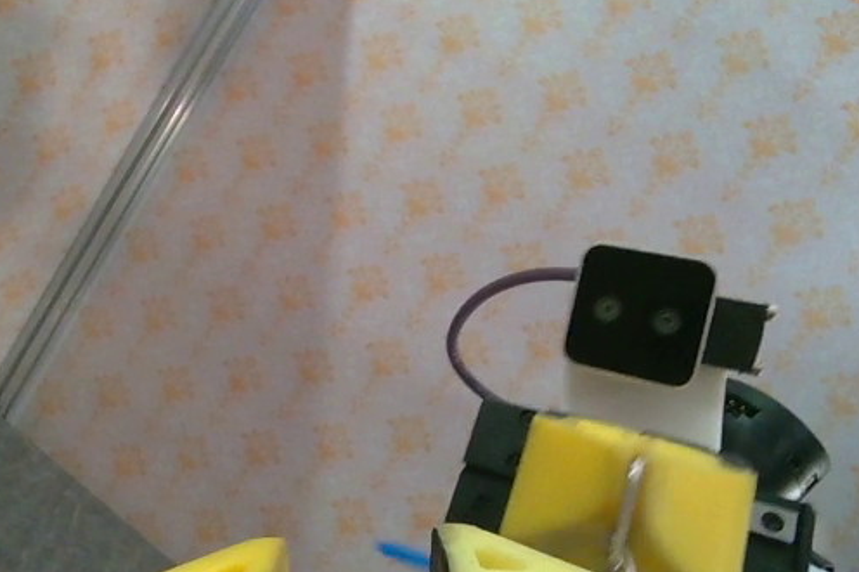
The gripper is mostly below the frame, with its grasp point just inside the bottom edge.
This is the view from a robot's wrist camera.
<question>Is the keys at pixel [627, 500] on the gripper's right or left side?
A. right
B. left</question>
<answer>A</answer>
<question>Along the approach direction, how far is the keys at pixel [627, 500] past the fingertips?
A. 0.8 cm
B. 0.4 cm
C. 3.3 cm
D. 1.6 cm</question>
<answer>C</answer>
